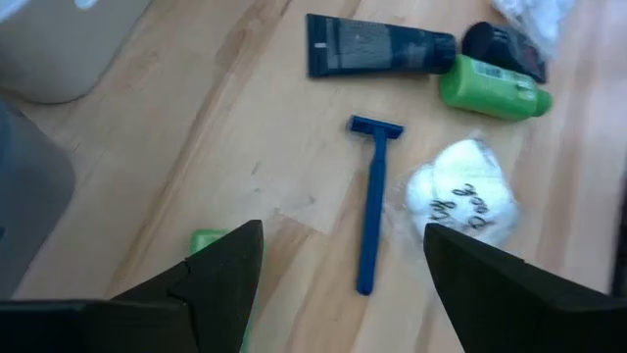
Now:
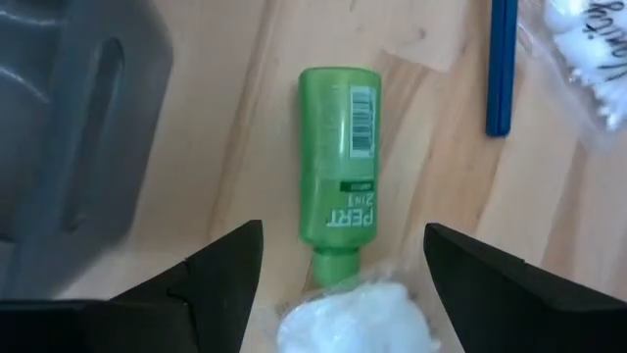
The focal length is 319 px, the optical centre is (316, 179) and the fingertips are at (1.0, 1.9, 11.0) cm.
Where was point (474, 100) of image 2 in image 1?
[348, 258]
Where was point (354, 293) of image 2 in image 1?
out of view
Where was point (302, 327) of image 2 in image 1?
out of view
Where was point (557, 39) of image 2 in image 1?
[414, 218]
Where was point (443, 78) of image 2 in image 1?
[324, 238]
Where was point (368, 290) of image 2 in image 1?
out of view
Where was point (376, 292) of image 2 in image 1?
out of view
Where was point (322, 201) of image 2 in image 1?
out of view
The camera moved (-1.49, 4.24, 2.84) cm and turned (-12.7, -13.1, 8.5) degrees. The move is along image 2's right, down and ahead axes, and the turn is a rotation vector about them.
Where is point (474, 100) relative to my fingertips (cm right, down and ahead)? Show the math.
Same point in image 1: (348, 258)
Lens distortion: small
Corrected for the turn = (348, 258) rotated by (12.7, 13.1, -8.5) degrees = (429, 177)
Disparity in y = 177 - 100 = 77 px
Pixels from centre = 177 - 179 = -2 px
Depth = (focal length * move down - pixels from centre * move ahead) / disparity = (319 * 4.24 - (-2) * 2.84) / 77 = (1352.56 - (-5.68)) / 77 = 1358.24 / 77 = 17.6 cm
Right of the camera = (x - centre x) * depth / focal length = (474 - 316) * 17.6 / 319 = 8.7 cm
Down from the camera = (y - centre y) * depth / focal length = (100 - 179) * 17.6 / 319 = -4.4 cm
Offset = (right, down, depth) - fingertips = (8.7, -4.4, 17.6) - (1.0, 1.9, 11.0) = (7.7, -6.3, 6.6) cm
Would closing now pinch that exact spot? no
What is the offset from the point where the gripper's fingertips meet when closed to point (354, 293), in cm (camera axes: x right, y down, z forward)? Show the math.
Same point in image 1: out of view, so can't triangulate
Depth: about 14.8 cm
Right of the camera = (x - centre x) * depth / focal length = (354 - 316) * 14.8 / 319 = 1.8 cm
Down from the camera = (y - centre y) * depth / focal length = (293 - 179) * 14.8 / 319 = 5.3 cm
Offset = (right, down, depth) - fingertips = (1.8, 5.3, 14.8) - (1.0, 1.9, 11.0) = (0.8, 3.4, 3.8) cm
Would closing now pinch that exact spot? no
